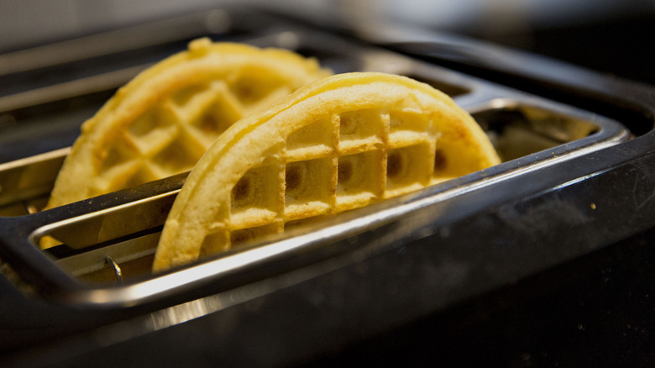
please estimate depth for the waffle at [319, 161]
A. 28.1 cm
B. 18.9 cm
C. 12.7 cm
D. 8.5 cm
A.

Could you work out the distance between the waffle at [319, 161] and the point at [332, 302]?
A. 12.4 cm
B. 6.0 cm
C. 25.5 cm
B.

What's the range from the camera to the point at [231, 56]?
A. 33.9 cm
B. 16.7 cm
A.

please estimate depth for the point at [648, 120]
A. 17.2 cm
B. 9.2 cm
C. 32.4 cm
C.

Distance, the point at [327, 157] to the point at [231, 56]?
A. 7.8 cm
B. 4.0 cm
A.

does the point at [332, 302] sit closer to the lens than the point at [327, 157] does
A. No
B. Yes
B.

